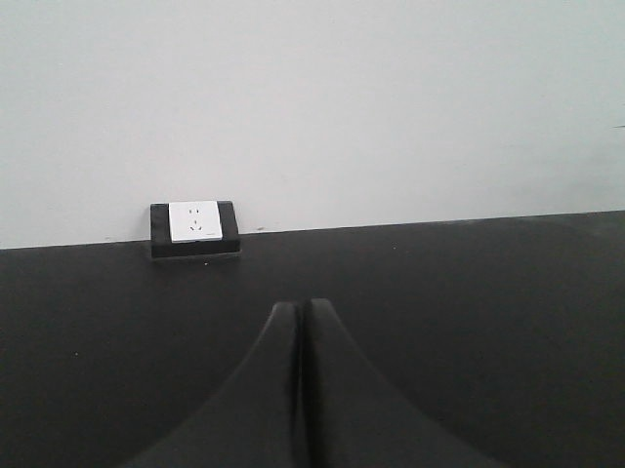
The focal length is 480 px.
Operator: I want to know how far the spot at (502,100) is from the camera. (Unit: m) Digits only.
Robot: 0.975
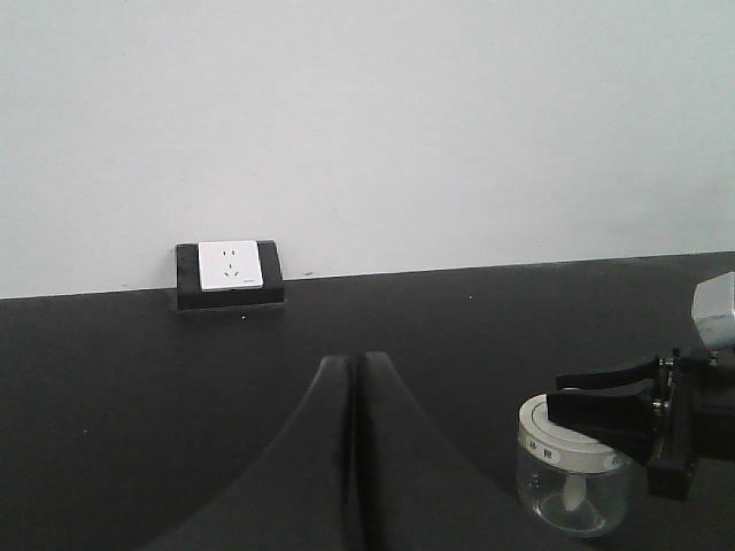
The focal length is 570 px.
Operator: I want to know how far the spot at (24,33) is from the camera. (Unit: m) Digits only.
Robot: 0.686
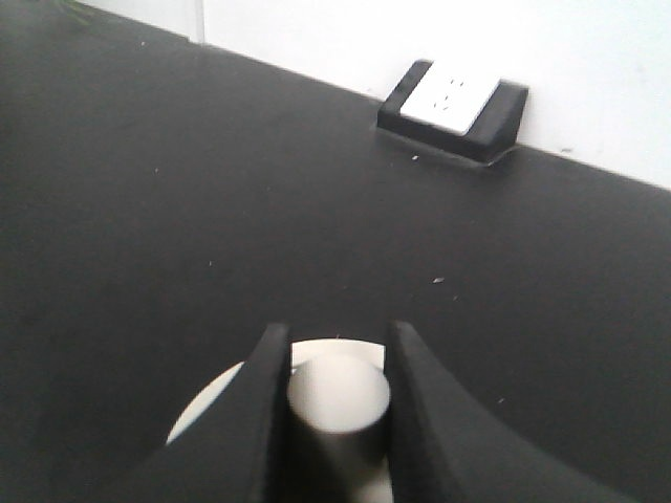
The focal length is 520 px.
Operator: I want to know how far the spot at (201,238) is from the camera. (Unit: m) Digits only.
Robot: 0.417
